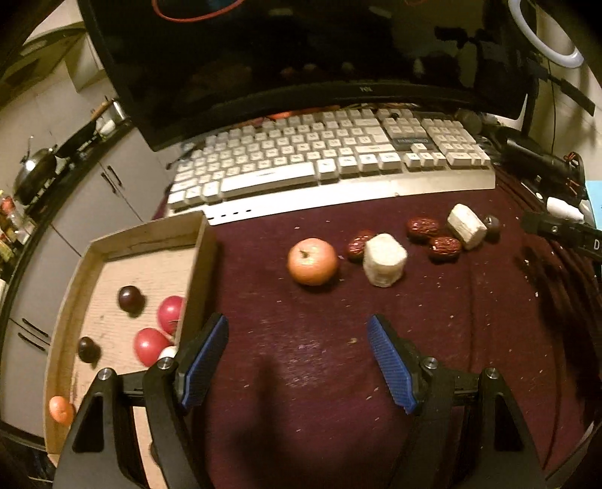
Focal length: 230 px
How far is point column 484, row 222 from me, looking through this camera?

15.8 cm.

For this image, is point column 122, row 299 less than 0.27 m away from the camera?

Yes.

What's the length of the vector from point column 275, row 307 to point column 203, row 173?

18.5 cm.

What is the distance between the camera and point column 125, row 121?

93.9 cm.

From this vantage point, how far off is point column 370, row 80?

24.1 cm.

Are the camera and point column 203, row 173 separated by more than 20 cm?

Yes.

